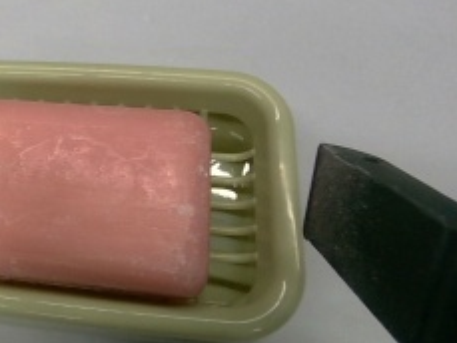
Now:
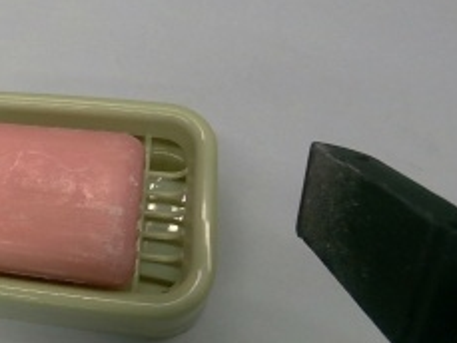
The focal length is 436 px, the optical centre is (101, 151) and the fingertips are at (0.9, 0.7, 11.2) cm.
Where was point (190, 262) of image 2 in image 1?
[271, 266]
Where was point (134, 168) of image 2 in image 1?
[203, 155]
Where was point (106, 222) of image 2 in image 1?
[175, 225]
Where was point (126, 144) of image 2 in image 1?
[191, 125]
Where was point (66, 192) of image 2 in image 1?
[122, 187]
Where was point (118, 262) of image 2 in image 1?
[192, 274]
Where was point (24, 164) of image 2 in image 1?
[67, 153]
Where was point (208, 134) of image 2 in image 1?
[282, 109]
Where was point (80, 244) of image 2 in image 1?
[144, 253]
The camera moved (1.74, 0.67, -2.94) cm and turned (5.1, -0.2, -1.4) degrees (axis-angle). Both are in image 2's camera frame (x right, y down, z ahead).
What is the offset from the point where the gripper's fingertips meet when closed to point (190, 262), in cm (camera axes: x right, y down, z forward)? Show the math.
In image 1: (271, 266)
Lens distortion: small
With the camera's turn undone = (271, 266) rotated by (-5.1, 0.2, 1.4) degrees = (274, 313)
Disparity in x = 274 - 190 = 84 px
Pixels from centre = 274 - 101 = 173 px
Depth = (focal length * move right - pixels from centre * move ahead) / disparity = (436 * 1.74 - 173 * (-2.94)) / 84 = (758.64 - (-508.62)) / 84 = 1267.26 / 84 = 15.1 cm
Right of the camera = (x - centre x) * depth / focal length = (190 - 101) * 15.1 / 436 = 3.1 cm
Down from the camera = (y - centre y) * depth / focal length = (262 - 151) * 15.1 / 436 = 3.8 cm
Offset = (right, down, depth) - fingertips = (3.1, 3.8, 15.1) - (0.9, 0.7, 11.2) = (2.2, 3.1, 3.9) cm
Would the fingertips close on that exact spot? no
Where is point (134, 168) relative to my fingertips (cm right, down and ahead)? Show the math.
In image 1: (203, 155)
Lens distortion: small
With the camera's turn undone = (203, 155) rotated by (-5.1, 0.2, 1.4) degrees = (205, 196)
Disparity in x = 205 - 134 = 71 px
Pixels from centre = 205 - 101 = 104 px
Depth = (focal length * move right - pixels from centre * move ahead) / disparity = (436 * 1.74 - 104 * (-2.94)) / 71 = (758.64 - (-305.76)) / 71 = 1064.4 / 71 = 15.0 cm
Right of the camera = (x - centre x) * depth / focal length = (134 - 101) * 15.0 / 436 = 1.1 cm
Down from the camera = (y - centre y) * depth / focal length = (168 - 151) * 15.0 / 436 = 0.6 cm
Offset = (right, down, depth) - fingertips = (1.1, 0.6, 15.0) - (0.9, 0.7, 11.2) = (0.2, -0.1, 3.8) cm
Would the fingertips close on that exact spot? no
